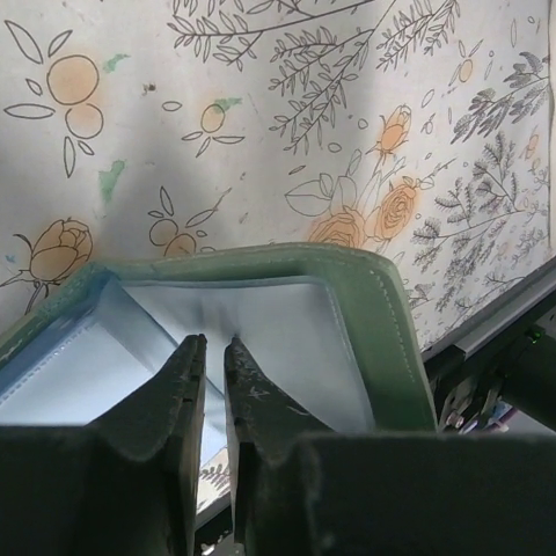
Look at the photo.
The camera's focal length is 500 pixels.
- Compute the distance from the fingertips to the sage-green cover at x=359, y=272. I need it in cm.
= 5.6
